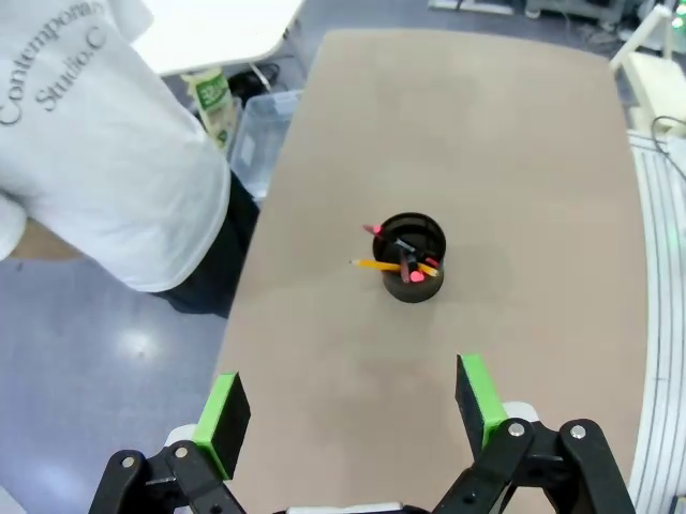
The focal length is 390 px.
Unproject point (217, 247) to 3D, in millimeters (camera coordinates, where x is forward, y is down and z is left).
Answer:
(765, -33, 263)

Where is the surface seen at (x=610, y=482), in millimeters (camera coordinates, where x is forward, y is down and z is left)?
(67, 52, -63)

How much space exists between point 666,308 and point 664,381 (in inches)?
5.23

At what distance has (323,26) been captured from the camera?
2.15 metres

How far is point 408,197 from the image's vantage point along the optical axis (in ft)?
1.84

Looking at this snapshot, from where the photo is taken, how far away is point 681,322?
1.690 ft

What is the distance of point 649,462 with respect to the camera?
17.67 inches

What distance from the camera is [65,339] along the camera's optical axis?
1.74 m

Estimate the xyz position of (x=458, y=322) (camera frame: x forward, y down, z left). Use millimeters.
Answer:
(487, 76, -145)

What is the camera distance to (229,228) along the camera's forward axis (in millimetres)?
811

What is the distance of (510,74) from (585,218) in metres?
0.31

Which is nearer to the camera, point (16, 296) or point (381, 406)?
point (381, 406)

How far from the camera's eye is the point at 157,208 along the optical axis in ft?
1.92

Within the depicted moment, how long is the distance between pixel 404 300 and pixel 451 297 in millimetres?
63

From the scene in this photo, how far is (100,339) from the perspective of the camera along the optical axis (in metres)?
1.69

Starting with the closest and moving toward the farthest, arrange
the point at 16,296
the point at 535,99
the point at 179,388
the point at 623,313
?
the point at 623,313 → the point at 535,99 → the point at 179,388 → the point at 16,296

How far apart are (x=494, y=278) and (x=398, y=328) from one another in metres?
0.14

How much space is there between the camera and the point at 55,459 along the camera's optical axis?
151.3 centimetres

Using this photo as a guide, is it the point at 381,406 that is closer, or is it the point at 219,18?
the point at 381,406

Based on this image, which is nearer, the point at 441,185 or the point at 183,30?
the point at 441,185

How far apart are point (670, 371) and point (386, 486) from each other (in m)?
0.53

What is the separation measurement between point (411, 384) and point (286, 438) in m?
0.18

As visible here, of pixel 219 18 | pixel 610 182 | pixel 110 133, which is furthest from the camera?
pixel 219 18
